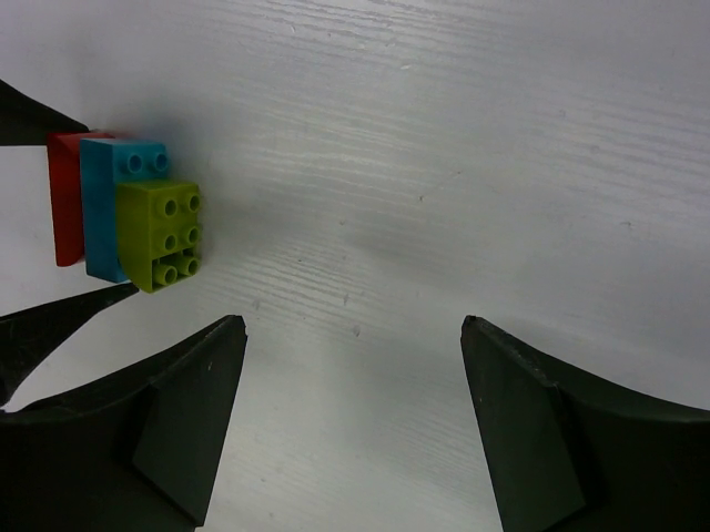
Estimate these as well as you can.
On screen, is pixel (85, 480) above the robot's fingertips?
No.
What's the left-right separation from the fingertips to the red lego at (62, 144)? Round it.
Left 5 inches.
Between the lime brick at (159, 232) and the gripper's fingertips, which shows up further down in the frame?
The gripper's fingertips.
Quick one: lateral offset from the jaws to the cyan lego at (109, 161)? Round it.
Left 4 inches.
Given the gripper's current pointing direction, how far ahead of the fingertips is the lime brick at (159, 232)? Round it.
Around 2 inches.
